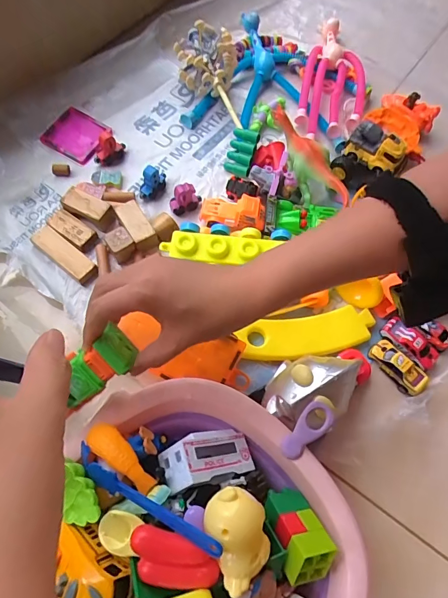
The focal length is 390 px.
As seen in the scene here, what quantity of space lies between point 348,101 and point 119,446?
0.603 m

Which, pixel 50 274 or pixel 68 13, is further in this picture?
pixel 68 13

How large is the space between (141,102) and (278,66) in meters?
0.235

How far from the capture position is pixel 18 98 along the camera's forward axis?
1.777ft

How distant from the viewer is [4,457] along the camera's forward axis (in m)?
0.121

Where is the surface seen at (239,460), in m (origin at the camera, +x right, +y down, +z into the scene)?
(0.013, 0.142, 0.346)

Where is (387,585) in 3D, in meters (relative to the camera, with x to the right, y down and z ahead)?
(0.162, 0.282, 0.388)

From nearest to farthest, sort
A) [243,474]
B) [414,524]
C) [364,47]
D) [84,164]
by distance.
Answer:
[243,474]
[414,524]
[84,164]
[364,47]

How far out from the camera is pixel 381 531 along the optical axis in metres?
0.408

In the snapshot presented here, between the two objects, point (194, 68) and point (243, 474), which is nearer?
point (243, 474)

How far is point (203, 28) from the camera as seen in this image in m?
0.603

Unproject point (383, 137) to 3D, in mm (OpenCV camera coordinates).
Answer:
(210, -212, 517)

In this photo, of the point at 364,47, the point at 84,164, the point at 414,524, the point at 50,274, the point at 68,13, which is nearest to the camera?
the point at 414,524

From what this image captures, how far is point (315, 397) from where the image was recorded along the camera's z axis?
0.376 metres

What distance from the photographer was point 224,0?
27.79 inches

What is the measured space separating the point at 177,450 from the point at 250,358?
169 millimetres

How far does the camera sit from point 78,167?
0.560m

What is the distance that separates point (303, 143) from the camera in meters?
0.521

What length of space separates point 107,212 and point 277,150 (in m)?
0.253

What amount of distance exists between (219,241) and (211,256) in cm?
2.0

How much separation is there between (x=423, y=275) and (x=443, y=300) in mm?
28

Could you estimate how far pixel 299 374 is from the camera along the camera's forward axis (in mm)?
394

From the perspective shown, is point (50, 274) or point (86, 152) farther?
point (86, 152)
